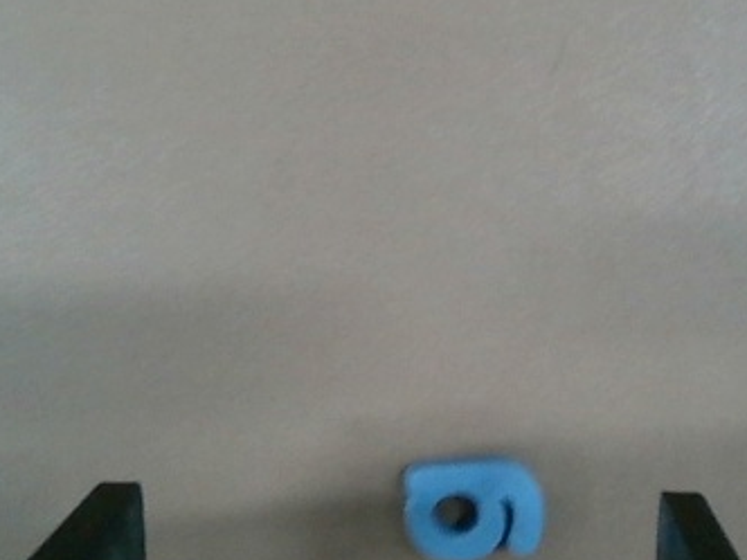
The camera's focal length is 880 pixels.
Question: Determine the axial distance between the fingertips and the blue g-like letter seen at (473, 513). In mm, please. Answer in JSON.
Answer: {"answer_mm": 46}

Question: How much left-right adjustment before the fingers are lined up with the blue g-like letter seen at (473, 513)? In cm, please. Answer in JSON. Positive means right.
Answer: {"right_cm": 1.4}

